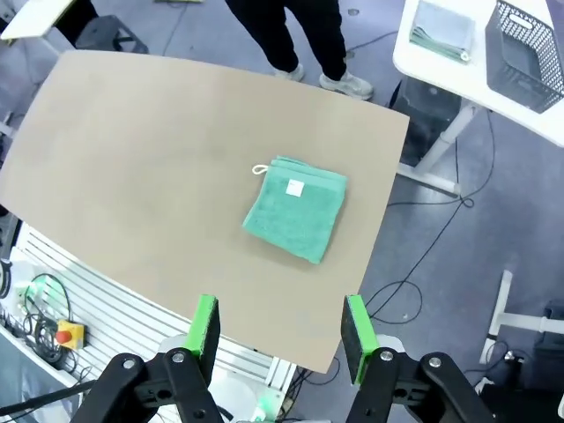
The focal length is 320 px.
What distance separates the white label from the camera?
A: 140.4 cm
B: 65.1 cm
B
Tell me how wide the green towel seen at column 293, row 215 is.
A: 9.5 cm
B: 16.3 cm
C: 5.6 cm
B
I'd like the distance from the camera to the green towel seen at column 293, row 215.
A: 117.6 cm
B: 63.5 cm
B
